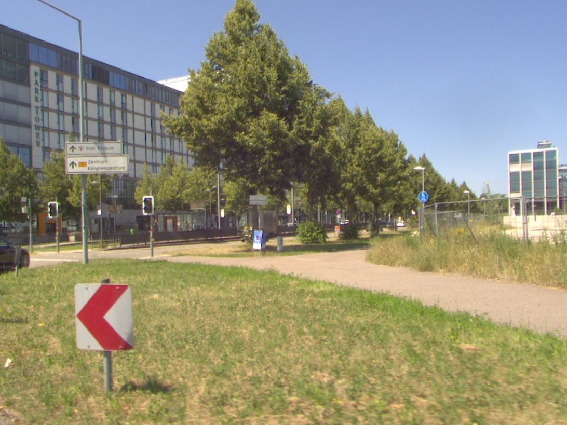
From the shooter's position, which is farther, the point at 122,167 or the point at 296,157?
the point at 296,157

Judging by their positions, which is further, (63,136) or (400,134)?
(63,136)

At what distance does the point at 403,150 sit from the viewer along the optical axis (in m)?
56.2

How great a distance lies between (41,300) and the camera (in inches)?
356

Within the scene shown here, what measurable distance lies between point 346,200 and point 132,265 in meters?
29.3

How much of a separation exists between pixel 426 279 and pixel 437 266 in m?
1.60

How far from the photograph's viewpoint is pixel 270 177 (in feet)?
87.4

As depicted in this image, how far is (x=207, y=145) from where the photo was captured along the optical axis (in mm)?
27591

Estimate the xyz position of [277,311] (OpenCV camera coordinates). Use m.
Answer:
(-0.11, 1.50, 8.00)

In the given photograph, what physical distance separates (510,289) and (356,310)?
4.75 m

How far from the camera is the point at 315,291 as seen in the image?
10.4 meters

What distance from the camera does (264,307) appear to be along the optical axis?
8.18 meters

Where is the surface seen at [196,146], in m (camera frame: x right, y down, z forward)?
(-4.73, -3.44, 27.23)

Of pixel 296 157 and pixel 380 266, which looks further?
pixel 296 157

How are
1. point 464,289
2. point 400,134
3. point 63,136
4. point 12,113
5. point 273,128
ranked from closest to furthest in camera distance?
point 464,289
point 273,128
point 400,134
point 12,113
point 63,136

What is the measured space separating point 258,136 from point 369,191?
23.0 metres

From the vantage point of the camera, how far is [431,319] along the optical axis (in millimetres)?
7345

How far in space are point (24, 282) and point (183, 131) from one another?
56.2ft

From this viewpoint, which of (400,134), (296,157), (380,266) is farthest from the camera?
(400,134)

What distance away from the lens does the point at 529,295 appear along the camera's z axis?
33.3 ft

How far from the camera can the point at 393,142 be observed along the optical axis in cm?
5648

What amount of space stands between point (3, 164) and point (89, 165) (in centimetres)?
4046

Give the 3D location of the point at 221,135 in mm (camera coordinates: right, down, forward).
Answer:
(-3658, -4350, 29854)
